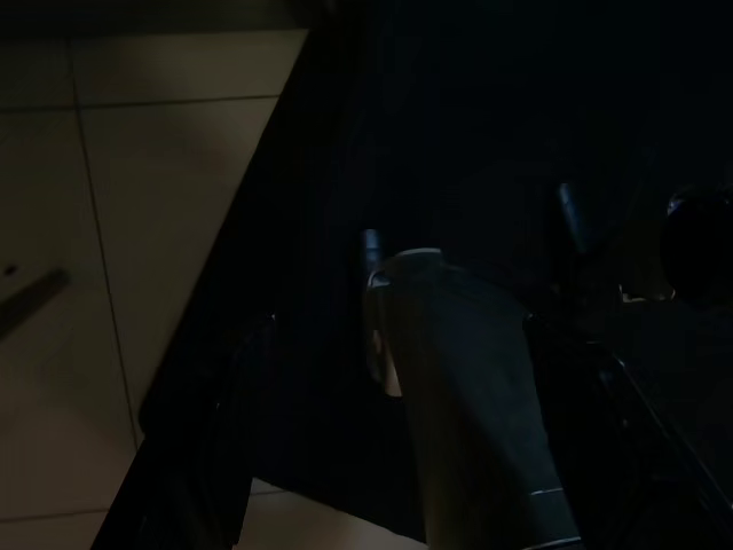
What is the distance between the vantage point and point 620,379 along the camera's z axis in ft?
0.256

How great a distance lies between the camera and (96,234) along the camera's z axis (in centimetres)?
70.8

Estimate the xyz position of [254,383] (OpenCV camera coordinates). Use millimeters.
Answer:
(-24, 22, 96)

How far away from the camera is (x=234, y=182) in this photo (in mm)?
683

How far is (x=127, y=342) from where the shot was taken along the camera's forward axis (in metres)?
0.734

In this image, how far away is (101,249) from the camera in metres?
0.709

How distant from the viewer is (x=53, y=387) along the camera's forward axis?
752mm

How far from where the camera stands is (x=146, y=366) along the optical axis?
2.427 ft

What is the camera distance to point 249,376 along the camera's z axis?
3.62 inches

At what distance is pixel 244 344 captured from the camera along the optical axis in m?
0.094

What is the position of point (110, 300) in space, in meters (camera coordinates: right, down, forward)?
(-0.399, 0.037, 0.720)

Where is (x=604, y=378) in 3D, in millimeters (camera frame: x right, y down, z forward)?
(40, 17, 79)
